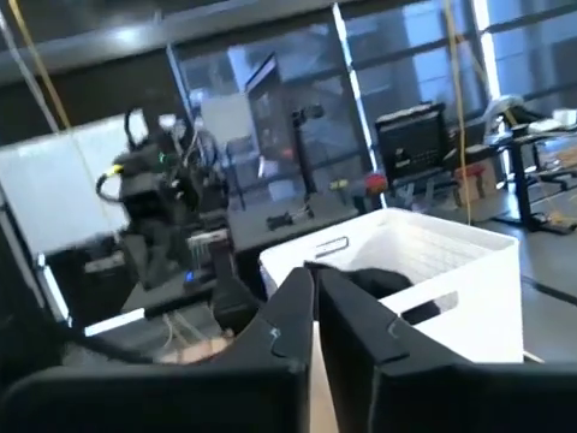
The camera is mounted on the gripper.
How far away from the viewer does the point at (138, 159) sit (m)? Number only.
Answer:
0.511
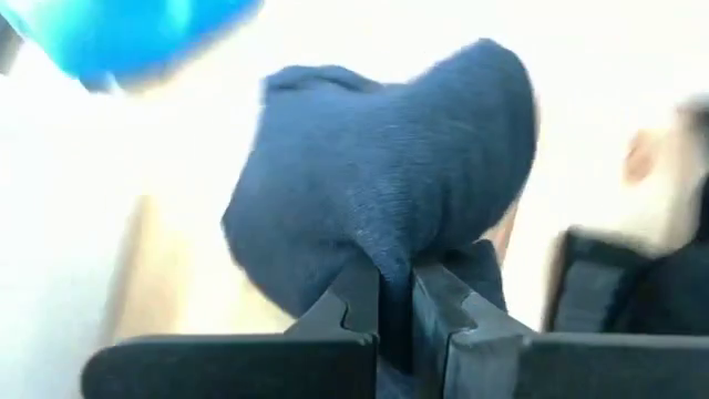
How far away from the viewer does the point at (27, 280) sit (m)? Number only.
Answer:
0.244
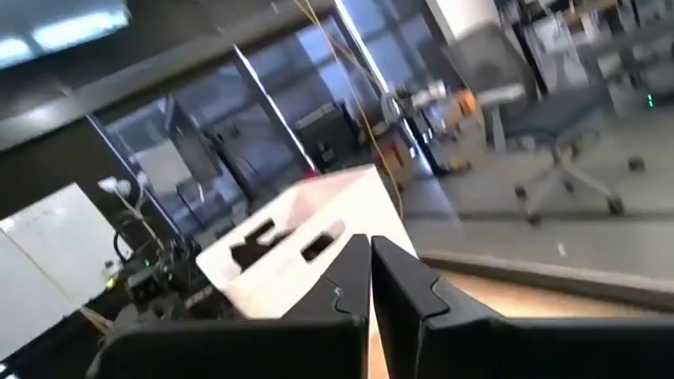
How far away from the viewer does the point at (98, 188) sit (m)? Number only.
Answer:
3.110
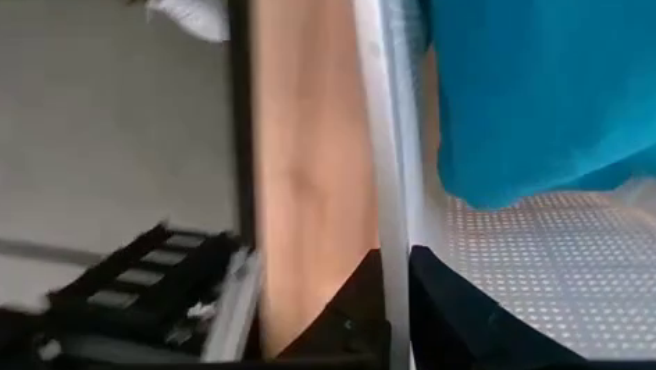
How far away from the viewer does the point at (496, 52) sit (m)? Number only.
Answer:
0.185
